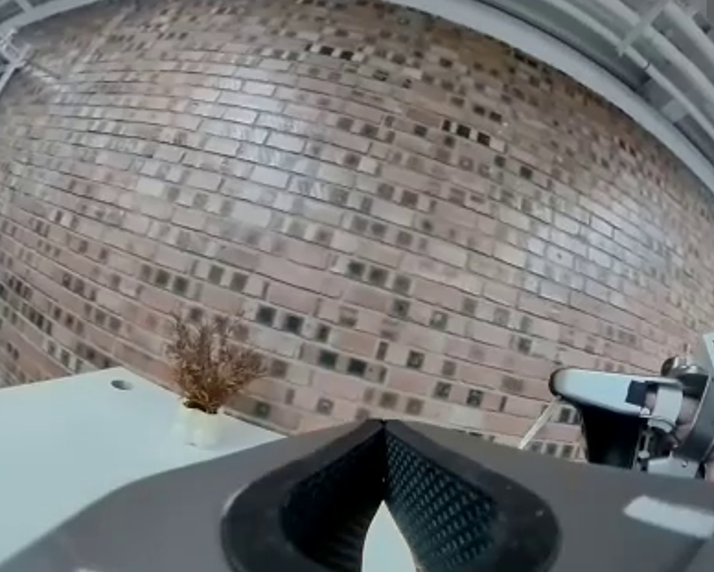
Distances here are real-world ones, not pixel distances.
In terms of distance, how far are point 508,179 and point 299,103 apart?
700mm

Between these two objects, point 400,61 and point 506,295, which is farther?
point 400,61

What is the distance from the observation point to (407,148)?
773 millimetres

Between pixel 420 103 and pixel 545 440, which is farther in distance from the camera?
pixel 420 103

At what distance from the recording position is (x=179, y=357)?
0.481m

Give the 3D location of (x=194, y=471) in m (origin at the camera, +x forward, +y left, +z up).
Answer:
(0.066, 0.048, -0.053)

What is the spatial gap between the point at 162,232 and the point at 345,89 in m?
0.709

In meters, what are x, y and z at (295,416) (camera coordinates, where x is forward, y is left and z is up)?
(0.676, 0.163, -0.339)

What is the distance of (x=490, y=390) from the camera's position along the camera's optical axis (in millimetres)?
697

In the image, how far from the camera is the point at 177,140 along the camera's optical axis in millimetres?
753

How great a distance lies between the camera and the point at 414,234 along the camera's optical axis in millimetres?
741

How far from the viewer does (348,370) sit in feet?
2.279

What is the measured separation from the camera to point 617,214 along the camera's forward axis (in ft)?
2.576

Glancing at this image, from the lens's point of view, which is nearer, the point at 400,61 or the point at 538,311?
the point at 538,311

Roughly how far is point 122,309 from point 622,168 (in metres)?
1.874

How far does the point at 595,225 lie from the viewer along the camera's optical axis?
2.536ft

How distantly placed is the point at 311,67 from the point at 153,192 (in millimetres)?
650
